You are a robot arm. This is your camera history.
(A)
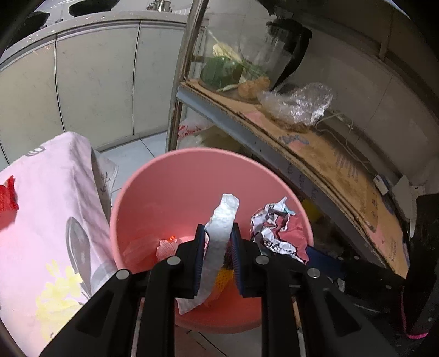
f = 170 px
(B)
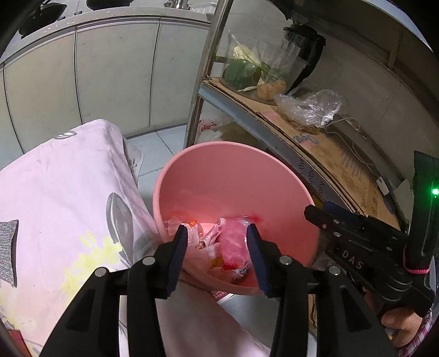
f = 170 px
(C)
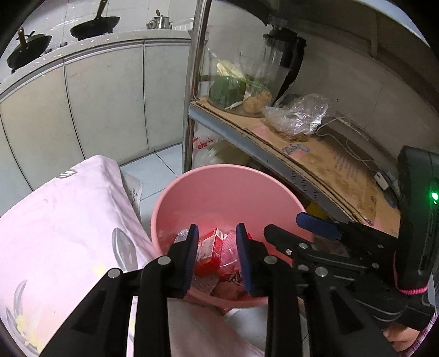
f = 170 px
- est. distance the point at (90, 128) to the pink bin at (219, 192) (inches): 30.5
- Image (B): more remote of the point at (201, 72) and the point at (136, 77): point at (136, 77)
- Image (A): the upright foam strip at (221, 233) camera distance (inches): 4.5
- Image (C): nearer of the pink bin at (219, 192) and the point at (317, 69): pink bin at (219, 192)
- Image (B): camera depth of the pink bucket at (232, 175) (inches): 12.0
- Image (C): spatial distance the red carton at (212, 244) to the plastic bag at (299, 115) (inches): 12.7
